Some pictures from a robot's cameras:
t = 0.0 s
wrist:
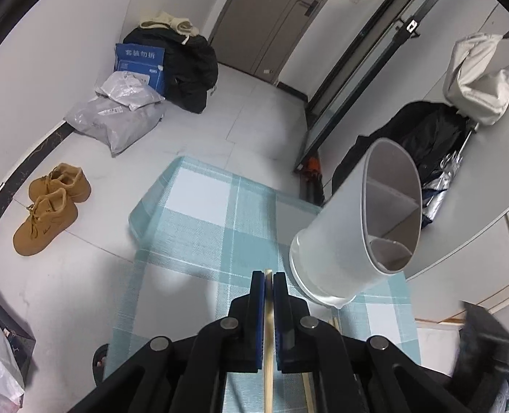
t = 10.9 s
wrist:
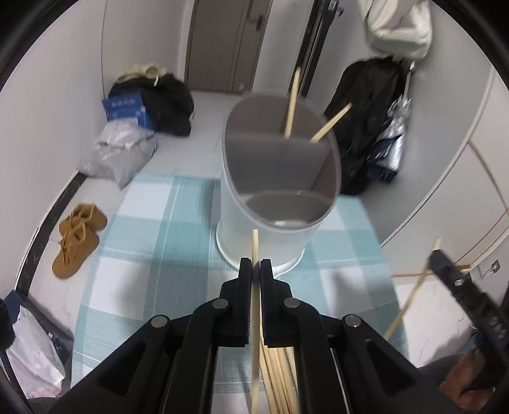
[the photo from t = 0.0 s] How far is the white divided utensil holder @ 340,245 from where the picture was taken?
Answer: 19.4 centimeters.
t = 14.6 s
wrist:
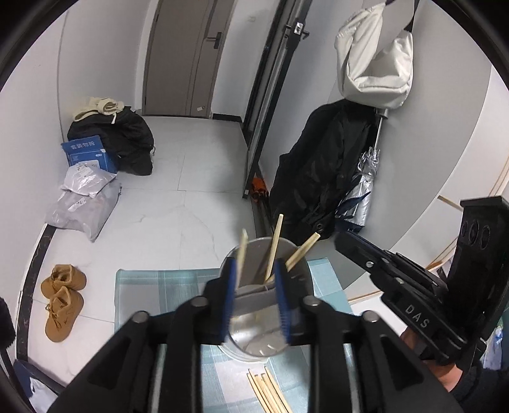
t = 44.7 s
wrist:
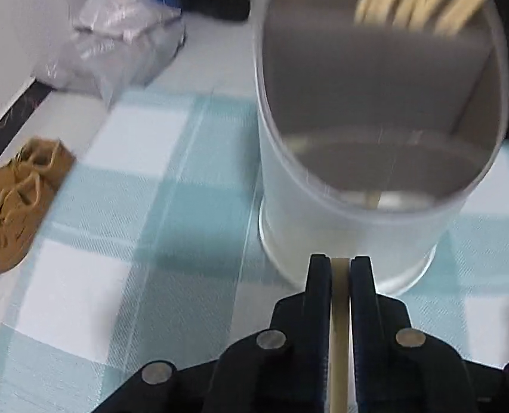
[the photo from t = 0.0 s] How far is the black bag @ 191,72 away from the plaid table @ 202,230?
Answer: 104.9 centimeters.
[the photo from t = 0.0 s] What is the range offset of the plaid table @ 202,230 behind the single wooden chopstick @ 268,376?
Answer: 14.6 centimeters.
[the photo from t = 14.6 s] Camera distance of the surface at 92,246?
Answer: 68.4 centimeters.
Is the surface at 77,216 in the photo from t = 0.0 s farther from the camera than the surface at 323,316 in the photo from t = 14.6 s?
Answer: Yes.
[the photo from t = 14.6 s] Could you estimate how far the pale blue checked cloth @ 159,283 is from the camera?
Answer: 30.1 centimeters.
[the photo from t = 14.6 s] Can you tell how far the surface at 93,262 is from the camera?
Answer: 63.6 centimeters.
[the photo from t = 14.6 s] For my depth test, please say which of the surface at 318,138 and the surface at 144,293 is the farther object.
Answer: The surface at 318,138.
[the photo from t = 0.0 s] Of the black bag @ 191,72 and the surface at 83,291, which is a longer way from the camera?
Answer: The black bag @ 191,72.
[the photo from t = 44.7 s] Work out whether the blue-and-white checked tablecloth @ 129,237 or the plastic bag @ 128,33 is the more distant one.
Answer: The plastic bag.
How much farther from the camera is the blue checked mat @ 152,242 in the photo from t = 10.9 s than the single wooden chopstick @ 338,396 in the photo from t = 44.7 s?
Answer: 12.7 centimeters.
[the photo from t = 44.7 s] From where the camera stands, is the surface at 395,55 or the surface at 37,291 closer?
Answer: The surface at 395,55.
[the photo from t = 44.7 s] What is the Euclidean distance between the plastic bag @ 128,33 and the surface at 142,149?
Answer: 83.8 centimeters.
